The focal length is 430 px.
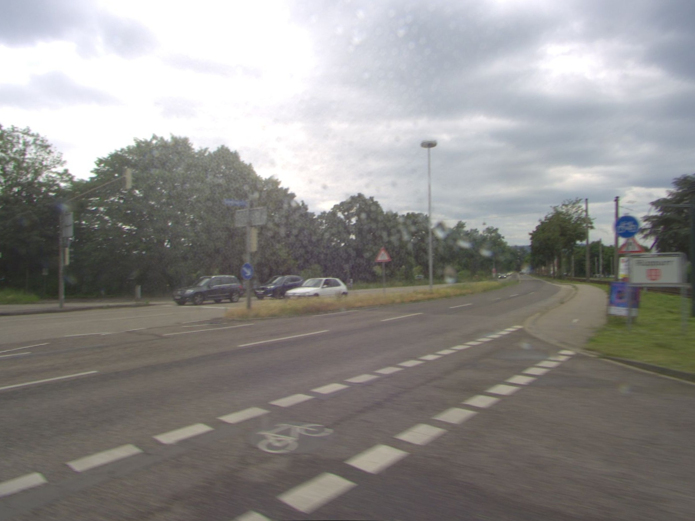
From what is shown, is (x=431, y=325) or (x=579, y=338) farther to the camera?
(x=431, y=325)

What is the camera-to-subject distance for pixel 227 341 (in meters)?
9.06

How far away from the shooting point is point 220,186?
3983 cm

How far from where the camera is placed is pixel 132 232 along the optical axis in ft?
112

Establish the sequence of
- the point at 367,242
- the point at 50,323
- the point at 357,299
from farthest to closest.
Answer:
the point at 367,242, the point at 357,299, the point at 50,323

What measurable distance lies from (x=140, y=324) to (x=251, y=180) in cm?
3224

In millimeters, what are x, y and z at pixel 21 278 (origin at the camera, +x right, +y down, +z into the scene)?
(-29466, 1597, 37174)

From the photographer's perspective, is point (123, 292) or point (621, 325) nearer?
point (621, 325)

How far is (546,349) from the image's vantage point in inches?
318

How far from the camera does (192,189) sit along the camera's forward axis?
1428 inches

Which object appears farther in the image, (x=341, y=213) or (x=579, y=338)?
(x=341, y=213)

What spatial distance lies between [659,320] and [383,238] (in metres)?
50.6

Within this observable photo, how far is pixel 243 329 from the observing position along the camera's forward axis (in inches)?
434

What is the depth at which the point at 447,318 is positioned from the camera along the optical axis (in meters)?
13.6

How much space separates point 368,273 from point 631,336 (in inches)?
2430

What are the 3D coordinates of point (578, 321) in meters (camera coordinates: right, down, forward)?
(6.67, 1.70, 12.64)

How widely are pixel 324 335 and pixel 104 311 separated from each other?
1338 centimetres

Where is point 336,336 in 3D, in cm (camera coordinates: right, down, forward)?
(-26, 168, 980)

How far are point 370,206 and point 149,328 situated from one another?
5087 cm

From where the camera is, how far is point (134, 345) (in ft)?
27.7

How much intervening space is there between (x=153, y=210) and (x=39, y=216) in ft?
32.3

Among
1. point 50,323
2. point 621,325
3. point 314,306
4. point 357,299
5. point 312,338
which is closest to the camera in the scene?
point 312,338

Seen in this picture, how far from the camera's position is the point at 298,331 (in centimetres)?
1066
